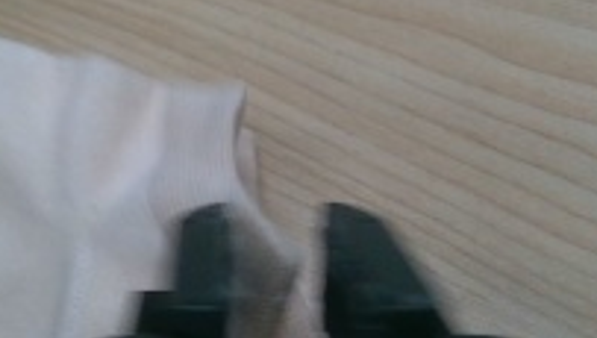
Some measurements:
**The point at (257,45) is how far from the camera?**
~19.5 cm

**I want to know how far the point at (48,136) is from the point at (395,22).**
~10.3 cm

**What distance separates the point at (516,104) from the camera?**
~17.1 cm

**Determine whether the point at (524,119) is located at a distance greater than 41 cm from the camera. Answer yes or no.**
No

